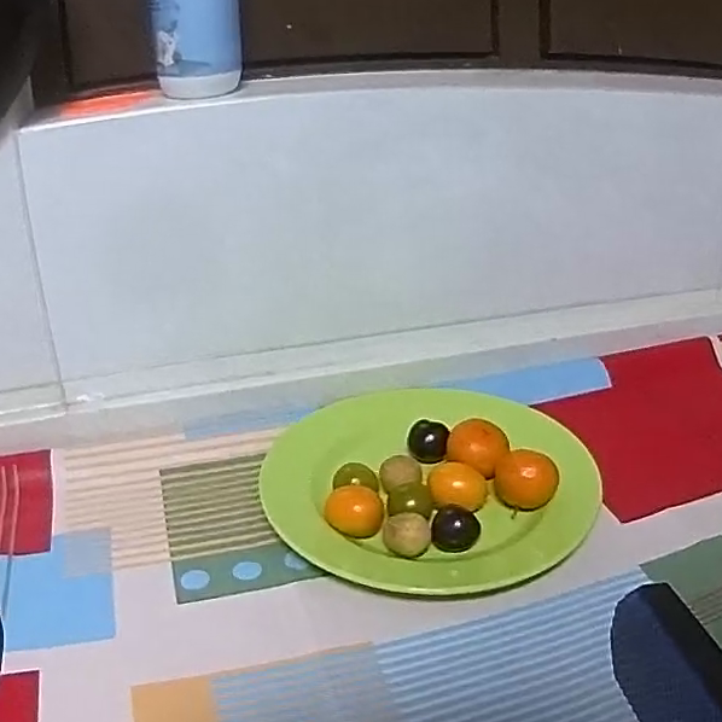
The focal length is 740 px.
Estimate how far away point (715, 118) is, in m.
0.545
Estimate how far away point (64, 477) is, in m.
0.505
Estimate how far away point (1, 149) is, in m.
0.440
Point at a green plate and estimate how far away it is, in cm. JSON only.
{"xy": [519, 547], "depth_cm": 41.0}
